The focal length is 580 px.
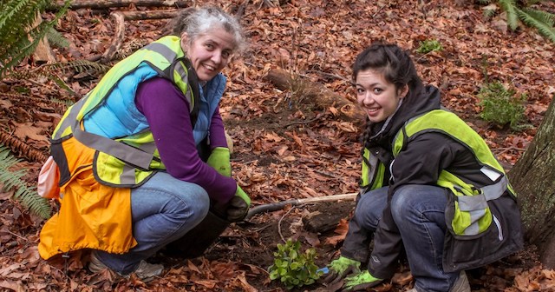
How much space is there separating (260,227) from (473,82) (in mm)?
4122

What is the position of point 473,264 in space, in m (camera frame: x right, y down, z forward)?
(1.01, 0.61, 2.97)

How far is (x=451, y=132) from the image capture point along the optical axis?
2.91 m

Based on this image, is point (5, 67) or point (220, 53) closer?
point (220, 53)

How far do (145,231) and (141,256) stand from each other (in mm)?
270

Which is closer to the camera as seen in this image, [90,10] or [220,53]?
[220,53]

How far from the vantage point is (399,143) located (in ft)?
9.87

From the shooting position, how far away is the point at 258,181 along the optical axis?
4.62 metres

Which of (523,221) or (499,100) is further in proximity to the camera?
(499,100)

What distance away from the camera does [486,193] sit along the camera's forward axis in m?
3.00

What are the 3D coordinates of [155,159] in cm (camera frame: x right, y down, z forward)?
(-66, 7, 315)

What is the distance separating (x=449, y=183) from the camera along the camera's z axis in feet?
9.74

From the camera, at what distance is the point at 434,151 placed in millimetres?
2887

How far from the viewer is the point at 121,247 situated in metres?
3.13

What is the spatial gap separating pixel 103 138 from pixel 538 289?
2470 millimetres

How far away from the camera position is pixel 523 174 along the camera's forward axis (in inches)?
138

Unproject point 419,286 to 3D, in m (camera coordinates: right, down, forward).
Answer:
(0.76, 0.75, 3.09)

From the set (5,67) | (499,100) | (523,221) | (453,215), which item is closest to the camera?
(453,215)

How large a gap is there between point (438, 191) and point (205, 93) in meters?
1.40

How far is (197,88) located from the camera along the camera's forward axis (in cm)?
310

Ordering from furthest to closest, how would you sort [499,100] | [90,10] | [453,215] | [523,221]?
[90,10], [499,100], [523,221], [453,215]

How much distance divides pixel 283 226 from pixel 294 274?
0.73 m

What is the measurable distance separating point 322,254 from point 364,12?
5755 millimetres
